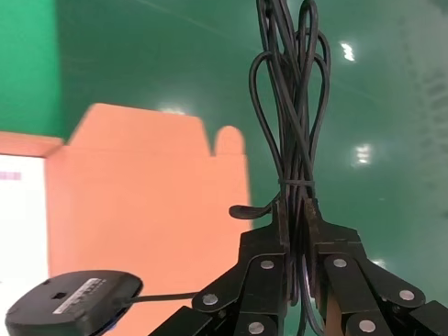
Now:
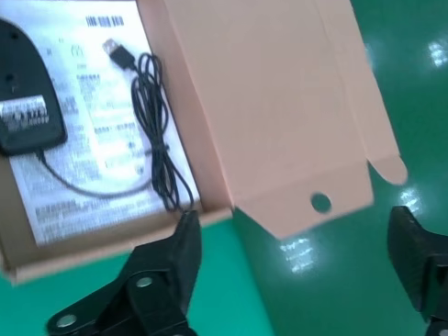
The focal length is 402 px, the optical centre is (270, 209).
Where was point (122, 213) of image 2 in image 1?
out of view
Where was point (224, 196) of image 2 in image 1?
out of view
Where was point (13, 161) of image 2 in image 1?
out of view
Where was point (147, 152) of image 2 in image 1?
[9, 312]
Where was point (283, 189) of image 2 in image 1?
out of view
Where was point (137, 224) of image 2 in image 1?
out of view
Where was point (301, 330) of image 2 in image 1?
out of view
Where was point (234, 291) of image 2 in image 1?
out of view
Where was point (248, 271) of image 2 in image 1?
out of view
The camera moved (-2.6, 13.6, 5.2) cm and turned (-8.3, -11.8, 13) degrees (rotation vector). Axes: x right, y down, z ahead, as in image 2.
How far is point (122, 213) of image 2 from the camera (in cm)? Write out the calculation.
Match in image 1: out of view, so can't triangulate
Depth by eye ≈ 35.2 cm
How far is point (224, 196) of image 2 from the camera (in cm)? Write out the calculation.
Match in image 1: out of view, so can't triangulate
Depth by eye ≈ 36.5 cm
